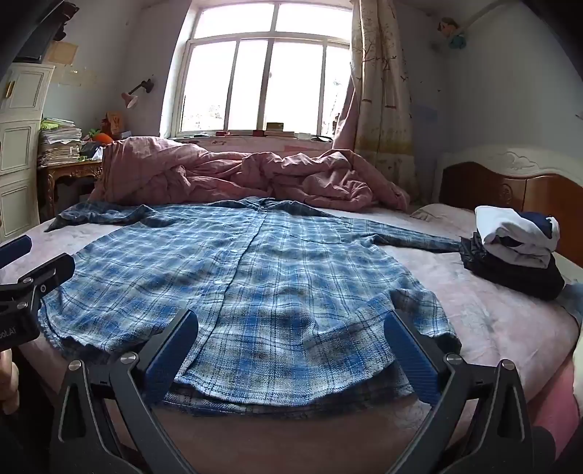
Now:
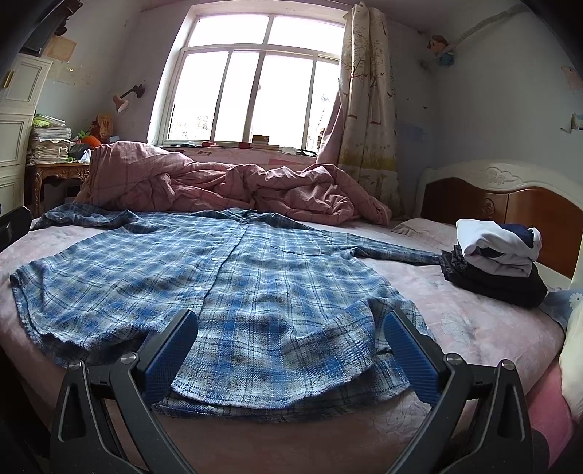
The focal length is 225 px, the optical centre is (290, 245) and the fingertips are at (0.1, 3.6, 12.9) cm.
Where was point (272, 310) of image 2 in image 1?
[293, 303]
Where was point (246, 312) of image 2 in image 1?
[268, 306]
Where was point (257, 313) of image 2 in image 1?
[278, 306]
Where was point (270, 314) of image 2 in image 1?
[291, 308]
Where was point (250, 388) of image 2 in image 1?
[273, 385]
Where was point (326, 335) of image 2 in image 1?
[348, 330]
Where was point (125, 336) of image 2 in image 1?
[146, 336]
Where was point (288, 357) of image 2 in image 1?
[310, 353]
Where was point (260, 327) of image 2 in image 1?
[282, 322]
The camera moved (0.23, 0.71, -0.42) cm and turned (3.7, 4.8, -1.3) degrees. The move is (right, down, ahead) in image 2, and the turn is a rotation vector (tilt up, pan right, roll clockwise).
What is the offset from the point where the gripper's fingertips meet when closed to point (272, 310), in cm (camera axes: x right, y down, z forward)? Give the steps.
Match in image 1: (293, 303)
Lens distortion: small
Without the rotation = (293, 303) rotated by (-3.7, -4.8, 1.3) degrees = (272, 319)
Disparity in y = 319 − 310 = 9 px, too small to triangulate
Depth by eye ≈ 22.5 cm
Right of the camera ≈ -1.9 cm
Down from the camera ≈ 6.7 cm
From the fingertips = (right, down, depth) − fingertips = (-1.9, 6.7, 22.5) − (0.1, 3.6, 12.9) = (-2.0, 3.1, 9.6) cm
Would the fingertips close on that exact spot? no
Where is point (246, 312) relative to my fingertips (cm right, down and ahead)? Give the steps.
Match in image 1: (268, 306)
Lens distortion: too large to triangulate
Depth by eye ≈ 21.8 cm
Right of the camera ≈ -4.5 cm
Down from the camera ≈ 6.8 cm
From the fingertips = (right, down, depth) − fingertips = (-4.5, 6.8, 21.8) − (0.1, 3.6, 12.9) = (-4.6, 3.2, 8.9) cm
Would the fingertips close on that exact spot? no
